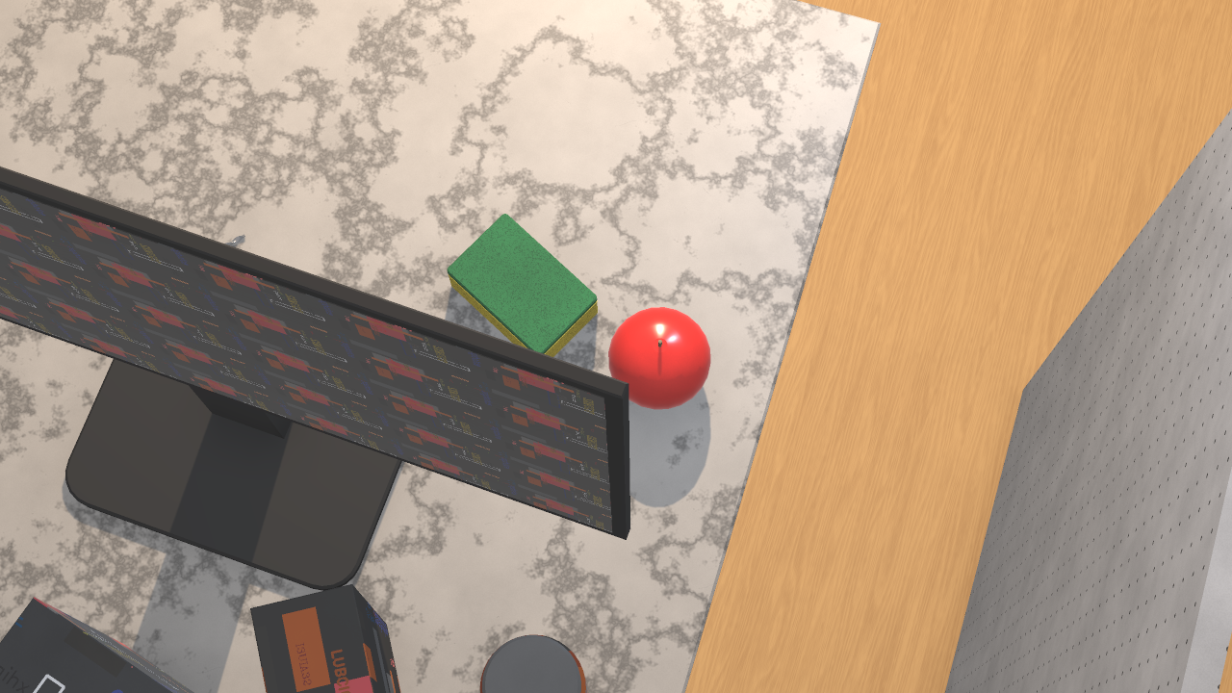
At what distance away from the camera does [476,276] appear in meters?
1.400

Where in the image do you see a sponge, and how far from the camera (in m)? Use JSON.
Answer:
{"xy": [523, 289], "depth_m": 1.397}

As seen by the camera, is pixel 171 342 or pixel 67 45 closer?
pixel 171 342

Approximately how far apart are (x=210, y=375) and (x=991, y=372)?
1262mm

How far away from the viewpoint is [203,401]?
4.489ft

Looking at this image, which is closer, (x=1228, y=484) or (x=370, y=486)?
(x=1228, y=484)

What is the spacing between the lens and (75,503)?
4.576 feet

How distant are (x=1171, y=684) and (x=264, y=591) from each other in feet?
2.004

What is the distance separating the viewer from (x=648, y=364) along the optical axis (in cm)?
135.2

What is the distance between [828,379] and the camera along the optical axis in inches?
89.48

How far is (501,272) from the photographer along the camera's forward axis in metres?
1.401

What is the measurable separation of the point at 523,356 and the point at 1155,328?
77.0 centimetres

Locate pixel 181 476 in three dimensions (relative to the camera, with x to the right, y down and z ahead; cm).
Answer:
(-30.3, 9.1, 138.9)

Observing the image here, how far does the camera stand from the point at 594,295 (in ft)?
4.579

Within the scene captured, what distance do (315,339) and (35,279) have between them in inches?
8.23

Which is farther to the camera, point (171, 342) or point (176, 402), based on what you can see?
point (176, 402)

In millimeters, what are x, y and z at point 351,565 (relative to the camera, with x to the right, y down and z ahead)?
(-182, 151, 1371)

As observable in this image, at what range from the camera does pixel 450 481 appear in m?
1.396
